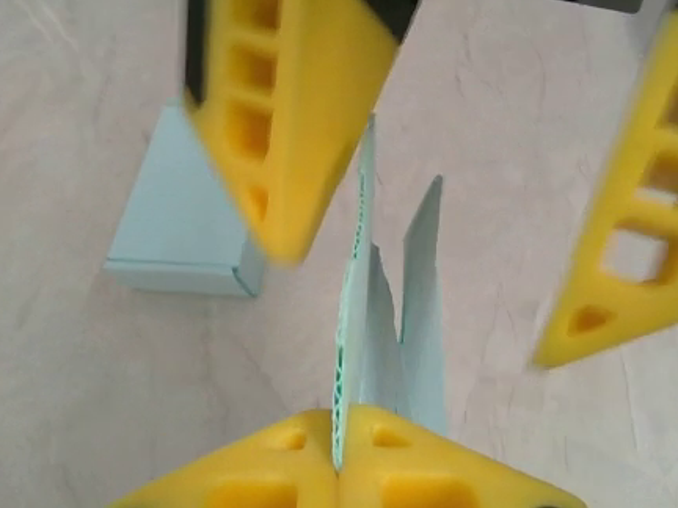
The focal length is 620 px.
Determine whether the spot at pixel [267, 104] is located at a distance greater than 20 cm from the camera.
No
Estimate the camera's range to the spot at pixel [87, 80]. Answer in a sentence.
In camera coordinates, the spot at pixel [87, 80] has a depth of 59 cm.
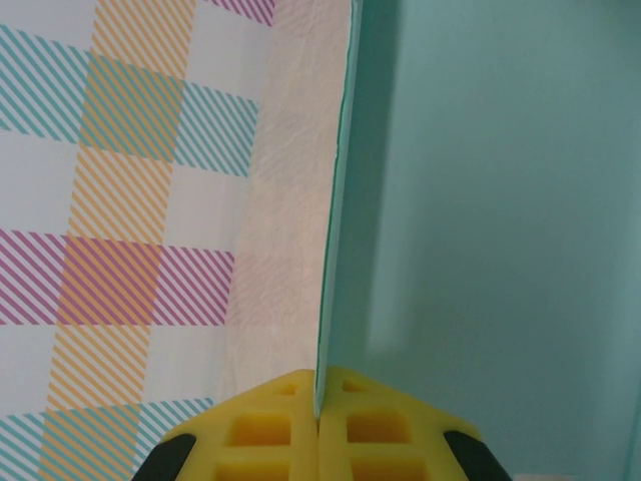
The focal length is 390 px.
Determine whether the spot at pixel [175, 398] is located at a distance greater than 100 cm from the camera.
No
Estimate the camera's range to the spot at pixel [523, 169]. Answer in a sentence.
In camera coordinates, the spot at pixel [523, 169] has a depth of 10 cm.
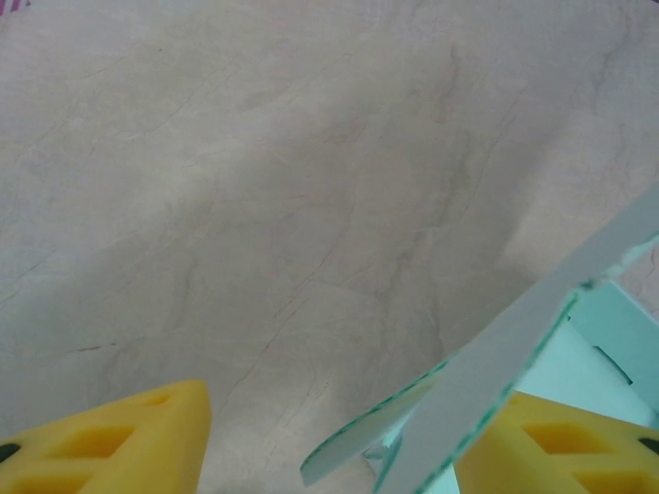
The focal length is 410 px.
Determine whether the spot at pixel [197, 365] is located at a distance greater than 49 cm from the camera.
No
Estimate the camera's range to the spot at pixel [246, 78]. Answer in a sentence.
In camera coordinates, the spot at pixel [246, 78] has a depth of 30 cm.
